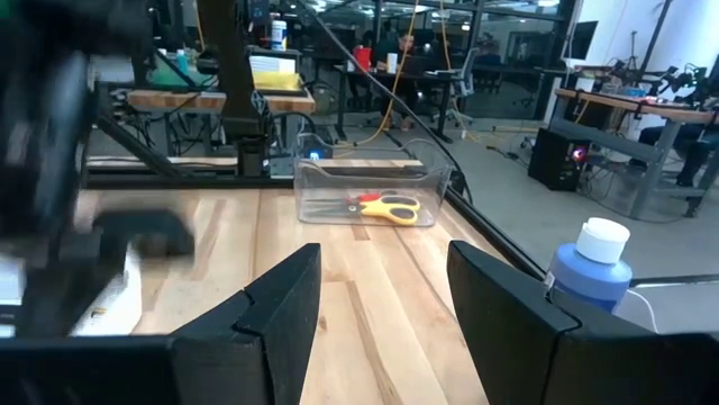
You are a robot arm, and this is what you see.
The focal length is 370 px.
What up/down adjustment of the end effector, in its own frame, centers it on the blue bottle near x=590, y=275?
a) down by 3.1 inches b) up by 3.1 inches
a)
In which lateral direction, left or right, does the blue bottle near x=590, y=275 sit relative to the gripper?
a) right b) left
a)
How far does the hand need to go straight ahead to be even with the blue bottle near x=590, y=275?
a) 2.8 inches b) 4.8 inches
b)
